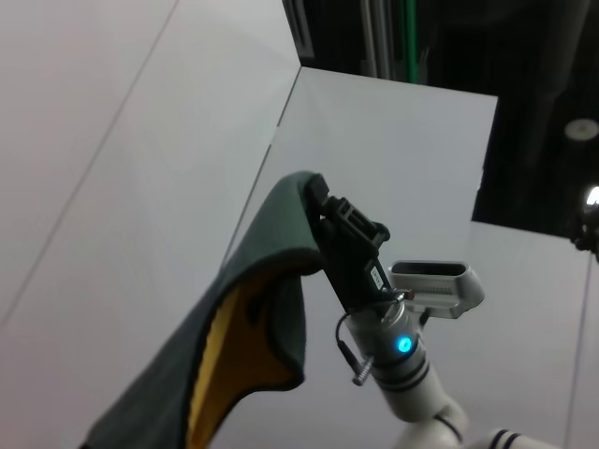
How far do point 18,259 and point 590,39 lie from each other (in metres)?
3.12

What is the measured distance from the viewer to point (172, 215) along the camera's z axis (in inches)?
32.34

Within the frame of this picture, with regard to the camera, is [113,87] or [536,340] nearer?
[113,87]

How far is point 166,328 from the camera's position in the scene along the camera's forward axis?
33.51 inches

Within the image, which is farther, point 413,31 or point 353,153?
point 413,31

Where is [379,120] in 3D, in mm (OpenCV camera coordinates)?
(163, -204, 1080)

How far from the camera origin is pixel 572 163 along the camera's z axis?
4115mm

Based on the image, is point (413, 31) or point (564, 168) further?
point (564, 168)

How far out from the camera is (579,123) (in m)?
3.70

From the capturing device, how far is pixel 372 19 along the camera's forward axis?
2633 mm

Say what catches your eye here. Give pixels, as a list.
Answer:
- towel [253,347]

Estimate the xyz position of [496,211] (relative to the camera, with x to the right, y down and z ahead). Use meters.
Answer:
(1.546, -0.121, 4.367)

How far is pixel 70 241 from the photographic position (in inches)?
25.04

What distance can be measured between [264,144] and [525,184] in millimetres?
3324

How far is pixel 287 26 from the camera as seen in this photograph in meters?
1.06

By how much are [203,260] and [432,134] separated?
1.571ft

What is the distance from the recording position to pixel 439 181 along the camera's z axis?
39.85 inches

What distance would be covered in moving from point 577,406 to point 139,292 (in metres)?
0.71
